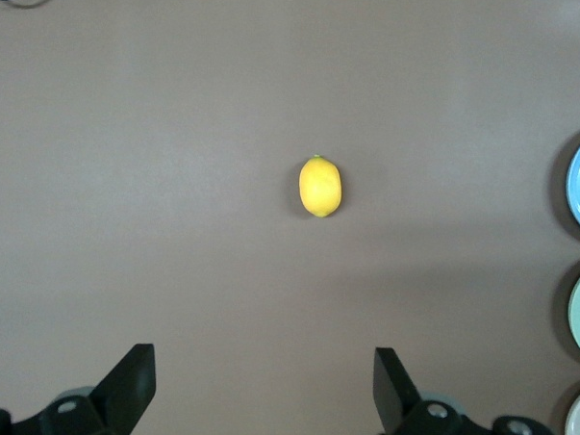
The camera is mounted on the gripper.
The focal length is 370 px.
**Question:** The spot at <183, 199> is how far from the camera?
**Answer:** Approximately 59.0cm.

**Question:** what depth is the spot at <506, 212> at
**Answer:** Approximately 58.3cm.

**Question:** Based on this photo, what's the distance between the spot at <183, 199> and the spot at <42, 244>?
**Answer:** Approximately 24.3cm.

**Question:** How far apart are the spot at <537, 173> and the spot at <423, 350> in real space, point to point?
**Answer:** Approximately 33.0cm.

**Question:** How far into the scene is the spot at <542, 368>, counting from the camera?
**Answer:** Approximately 59.0cm.

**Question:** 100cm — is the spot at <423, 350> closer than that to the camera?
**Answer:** Yep.

